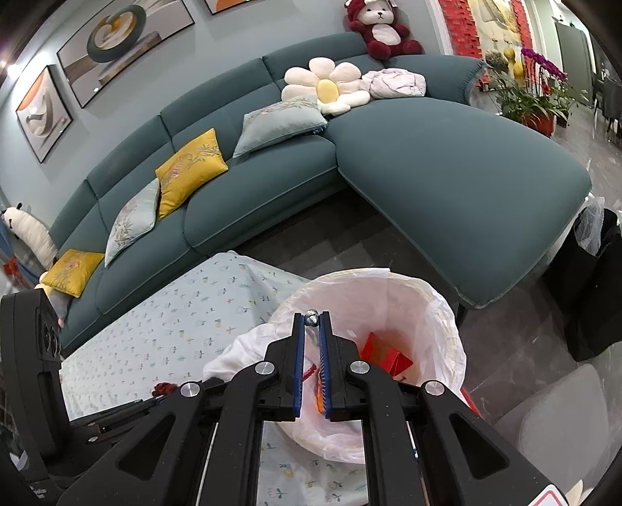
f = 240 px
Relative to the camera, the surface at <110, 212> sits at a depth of 114.6 cm.
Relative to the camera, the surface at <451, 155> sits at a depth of 52.6 cm.
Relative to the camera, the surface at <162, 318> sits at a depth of 46.6 cm.
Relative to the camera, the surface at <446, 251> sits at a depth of 44.6 cm.
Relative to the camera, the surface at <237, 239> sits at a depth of 95.9 cm.
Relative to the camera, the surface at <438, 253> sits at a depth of 46.6 cm.
